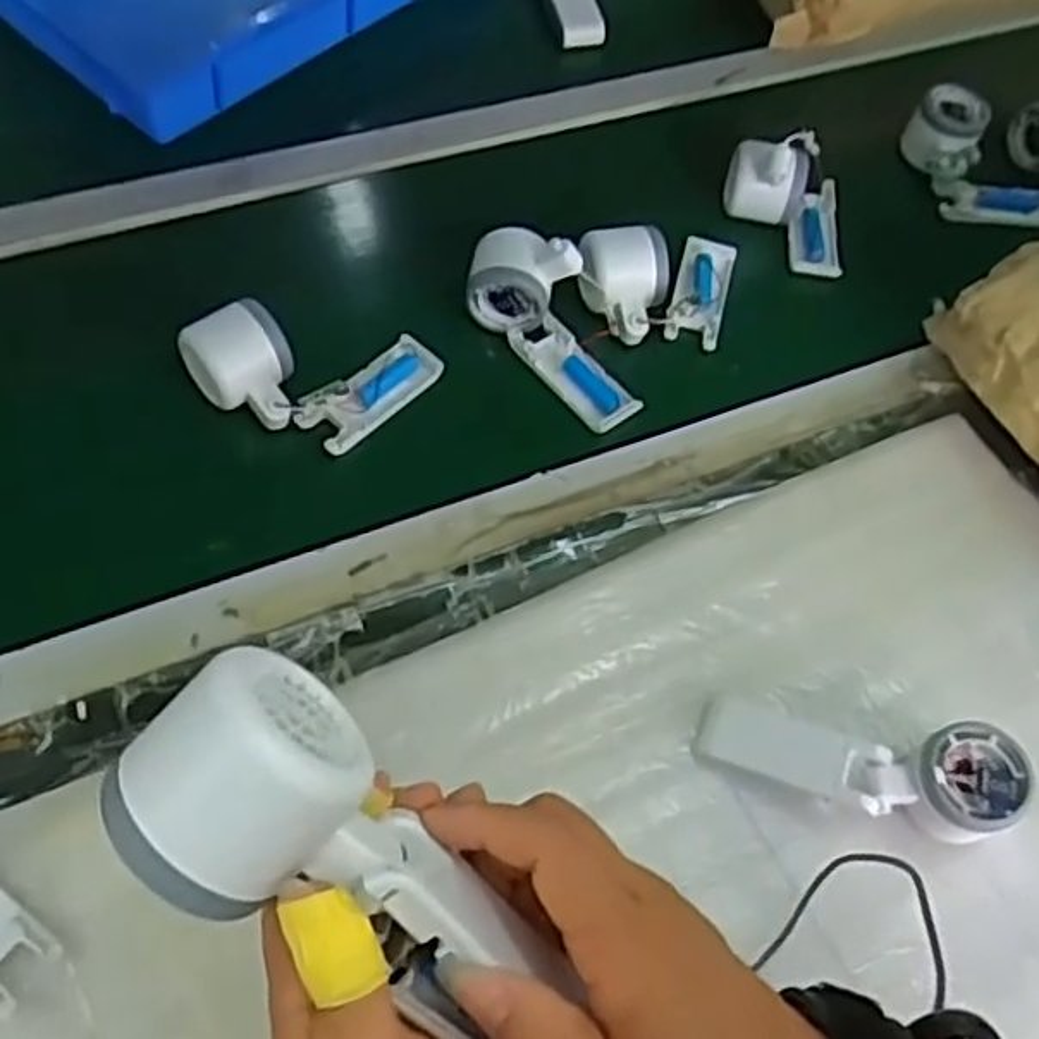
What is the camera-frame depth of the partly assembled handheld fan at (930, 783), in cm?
57.4
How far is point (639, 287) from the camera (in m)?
0.714
